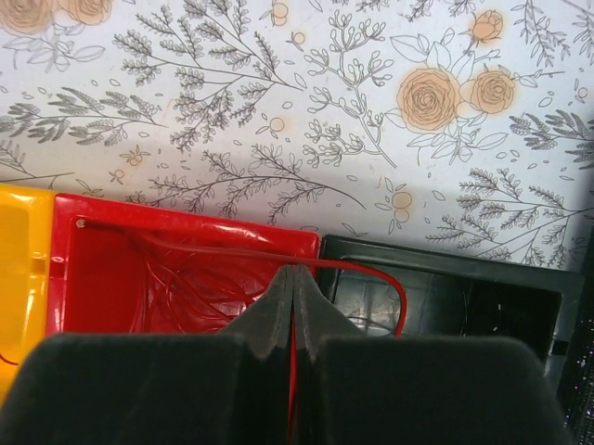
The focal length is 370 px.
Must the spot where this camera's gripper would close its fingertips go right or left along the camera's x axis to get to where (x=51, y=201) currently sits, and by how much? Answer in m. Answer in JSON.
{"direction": "left", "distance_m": 0.108}

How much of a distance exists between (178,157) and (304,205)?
8.8 cm

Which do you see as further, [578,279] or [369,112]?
[369,112]

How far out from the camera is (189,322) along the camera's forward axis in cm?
23.9

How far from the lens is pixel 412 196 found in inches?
9.30

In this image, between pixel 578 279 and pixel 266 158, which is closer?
pixel 578 279

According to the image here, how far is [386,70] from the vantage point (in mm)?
228

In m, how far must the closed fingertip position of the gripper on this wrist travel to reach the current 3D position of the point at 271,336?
0.07

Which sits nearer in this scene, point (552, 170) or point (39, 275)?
point (39, 275)

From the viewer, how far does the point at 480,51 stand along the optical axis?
0.23 m

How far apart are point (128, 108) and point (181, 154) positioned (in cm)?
4.4

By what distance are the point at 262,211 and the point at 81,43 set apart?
0.16 m

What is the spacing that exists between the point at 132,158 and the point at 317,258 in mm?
149

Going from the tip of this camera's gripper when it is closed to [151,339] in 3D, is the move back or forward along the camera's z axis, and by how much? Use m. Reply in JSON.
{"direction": "back", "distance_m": 0.115}

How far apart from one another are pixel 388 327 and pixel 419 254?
9.8 centimetres

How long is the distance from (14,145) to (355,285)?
24.2 centimetres

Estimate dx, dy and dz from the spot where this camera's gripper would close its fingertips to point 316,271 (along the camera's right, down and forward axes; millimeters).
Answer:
(10, 1, 16)

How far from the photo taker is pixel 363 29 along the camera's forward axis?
0.23 m

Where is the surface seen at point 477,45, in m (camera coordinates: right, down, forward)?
(0.112, -0.113, 0.225)

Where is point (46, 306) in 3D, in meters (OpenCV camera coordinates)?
(-0.116, 0.037, 0.166)

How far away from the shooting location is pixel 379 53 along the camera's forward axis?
226 mm

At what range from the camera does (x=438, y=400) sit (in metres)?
0.03

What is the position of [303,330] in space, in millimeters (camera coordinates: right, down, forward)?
(1, 23, 82)

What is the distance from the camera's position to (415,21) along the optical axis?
0.22 m

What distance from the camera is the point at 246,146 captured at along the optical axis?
0.768 ft
